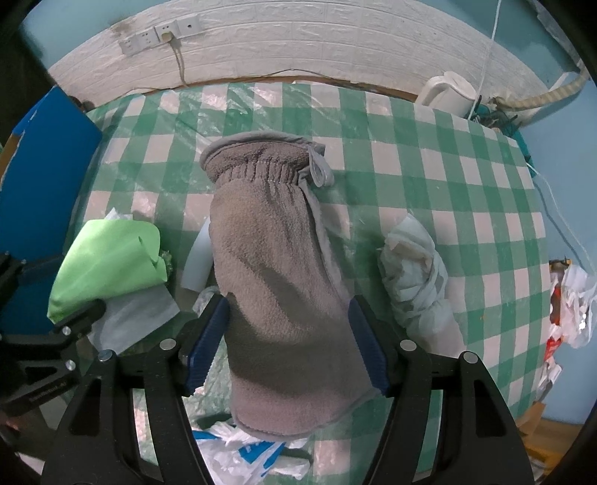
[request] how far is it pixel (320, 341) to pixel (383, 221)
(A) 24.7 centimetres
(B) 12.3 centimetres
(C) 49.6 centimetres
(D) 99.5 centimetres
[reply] (B)
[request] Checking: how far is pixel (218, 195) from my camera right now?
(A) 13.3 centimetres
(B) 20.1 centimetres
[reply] (A)
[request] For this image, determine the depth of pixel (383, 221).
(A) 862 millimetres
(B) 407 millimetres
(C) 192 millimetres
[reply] (C)
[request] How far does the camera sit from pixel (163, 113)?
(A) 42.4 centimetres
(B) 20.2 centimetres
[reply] (B)
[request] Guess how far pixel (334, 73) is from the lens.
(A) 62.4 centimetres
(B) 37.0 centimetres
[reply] (A)
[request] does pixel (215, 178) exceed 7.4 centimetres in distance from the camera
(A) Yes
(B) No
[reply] (A)
